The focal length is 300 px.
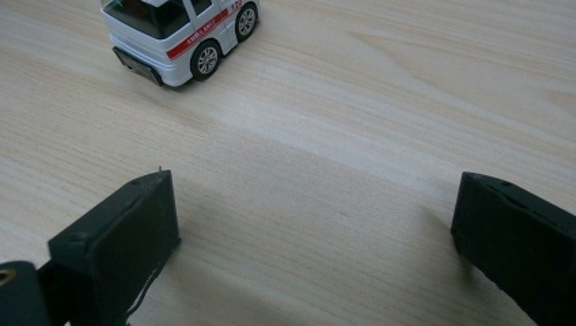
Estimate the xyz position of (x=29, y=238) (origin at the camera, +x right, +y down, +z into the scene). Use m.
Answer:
(-0.086, 0.025, 0.097)

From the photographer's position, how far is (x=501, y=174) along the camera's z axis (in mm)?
107

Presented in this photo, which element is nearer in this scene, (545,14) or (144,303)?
(144,303)

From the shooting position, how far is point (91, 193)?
10.4 cm

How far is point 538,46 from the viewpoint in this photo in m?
0.138

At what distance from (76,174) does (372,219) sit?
10.8 cm

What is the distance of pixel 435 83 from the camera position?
128mm

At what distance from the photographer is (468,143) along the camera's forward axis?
0.113 metres

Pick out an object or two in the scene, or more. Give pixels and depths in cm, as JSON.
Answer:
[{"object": "ambulance", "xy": [177, 35], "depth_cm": 10.7}]

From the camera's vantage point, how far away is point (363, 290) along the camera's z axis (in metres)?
0.089

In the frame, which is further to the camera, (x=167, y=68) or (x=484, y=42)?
(x=484, y=42)

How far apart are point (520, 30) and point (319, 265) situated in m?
0.151

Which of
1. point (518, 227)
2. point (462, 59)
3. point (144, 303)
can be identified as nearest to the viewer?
point (518, 227)

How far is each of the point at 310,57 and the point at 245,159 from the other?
0.059m

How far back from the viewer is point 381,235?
9.7cm

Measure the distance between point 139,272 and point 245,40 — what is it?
0.113m

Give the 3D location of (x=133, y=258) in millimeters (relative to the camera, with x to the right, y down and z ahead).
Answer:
(-33, 21, 64)

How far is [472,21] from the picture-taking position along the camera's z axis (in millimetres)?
146
